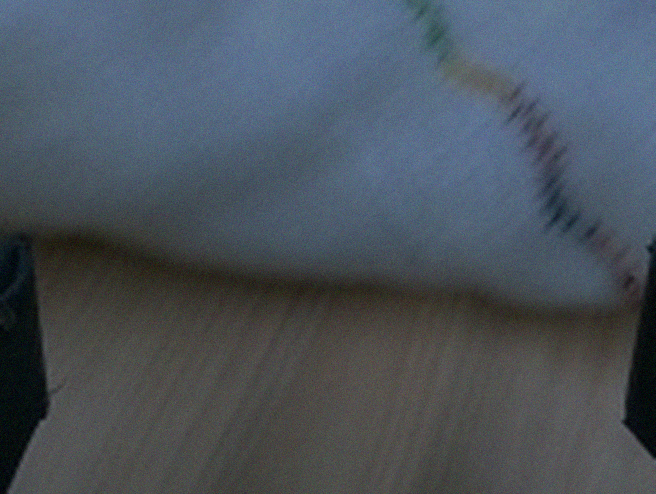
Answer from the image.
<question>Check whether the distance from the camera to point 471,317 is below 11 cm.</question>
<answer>no</answer>
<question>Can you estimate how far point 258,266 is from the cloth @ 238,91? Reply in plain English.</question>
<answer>The Euclidean distance from the cloth @ 238,91 to point 258,266 measures 3.0 cm.</answer>
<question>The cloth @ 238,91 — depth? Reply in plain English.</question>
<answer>The depth of the cloth @ 238,91 is 12.7 cm.</answer>
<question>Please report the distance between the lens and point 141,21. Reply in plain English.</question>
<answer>Seen from the camera, point 141,21 lies at a depth of 12.5 cm.</answer>
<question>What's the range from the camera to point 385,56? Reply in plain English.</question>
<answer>Relative to the camera, point 385,56 sits at a depth of 13.2 cm.</answer>
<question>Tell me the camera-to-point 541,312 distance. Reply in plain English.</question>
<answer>The distance from the camera to point 541,312 is 14.8 cm.</answer>
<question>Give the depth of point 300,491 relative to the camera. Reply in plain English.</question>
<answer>From where the picture was taken, point 300,491 is about 13.0 cm away.</answer>
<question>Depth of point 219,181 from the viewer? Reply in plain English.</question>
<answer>Seen from the camera, point 219,181 lies at a depth of 13.0 cm.</answer>
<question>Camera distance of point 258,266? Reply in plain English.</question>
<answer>The estimated depth of point 258,266 from the camera is 14.1 cm.</answer>
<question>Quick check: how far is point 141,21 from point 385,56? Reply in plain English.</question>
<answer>The distance separating point 141,21 and point 385,56 is roughly 3.7 cm.</answer>
